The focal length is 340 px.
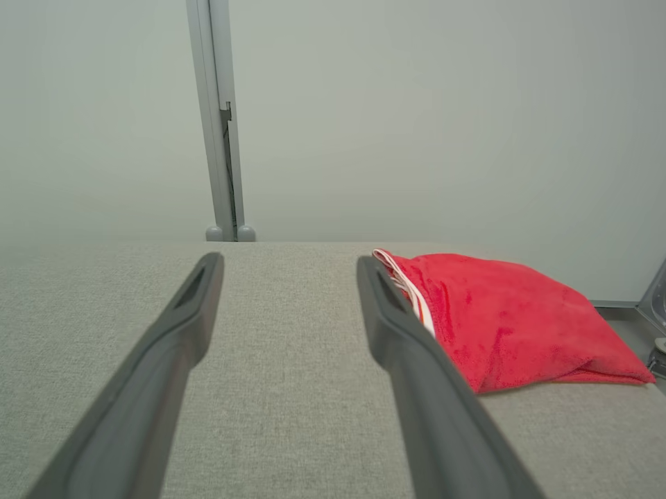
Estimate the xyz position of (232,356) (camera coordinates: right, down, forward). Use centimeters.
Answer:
(-8.2, 8.7, 26.7)

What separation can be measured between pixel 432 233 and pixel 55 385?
0.689 metres

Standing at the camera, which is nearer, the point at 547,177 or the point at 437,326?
the point at 437,326

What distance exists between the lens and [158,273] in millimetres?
363

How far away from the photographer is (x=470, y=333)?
0.287 metres

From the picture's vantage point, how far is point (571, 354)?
282 mm

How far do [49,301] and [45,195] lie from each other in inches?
19.92

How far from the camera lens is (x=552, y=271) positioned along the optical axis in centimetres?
81.8

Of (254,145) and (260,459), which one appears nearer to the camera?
(260,459)

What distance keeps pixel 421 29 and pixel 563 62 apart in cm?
25.1

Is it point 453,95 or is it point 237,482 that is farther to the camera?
point 453,95

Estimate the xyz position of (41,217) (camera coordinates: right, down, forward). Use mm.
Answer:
(-645, -70, 674)

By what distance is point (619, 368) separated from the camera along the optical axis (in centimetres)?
29.1

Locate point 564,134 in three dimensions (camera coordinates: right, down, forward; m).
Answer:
(0.426, -0.213, 0.663)

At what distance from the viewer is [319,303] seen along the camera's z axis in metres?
0.332

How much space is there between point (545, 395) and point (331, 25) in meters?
0.578

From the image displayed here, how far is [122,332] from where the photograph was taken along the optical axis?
0.277m

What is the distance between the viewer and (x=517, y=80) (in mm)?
611

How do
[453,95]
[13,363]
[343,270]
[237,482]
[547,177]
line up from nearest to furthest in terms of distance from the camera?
[237,482], [13,363], [343,270], [453,95], [547,177]

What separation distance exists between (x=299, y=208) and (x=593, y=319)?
1.680 feet

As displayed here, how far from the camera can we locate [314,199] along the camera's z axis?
0.703m

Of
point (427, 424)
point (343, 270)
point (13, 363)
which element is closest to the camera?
point (427, 424)

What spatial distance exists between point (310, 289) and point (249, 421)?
154 mm
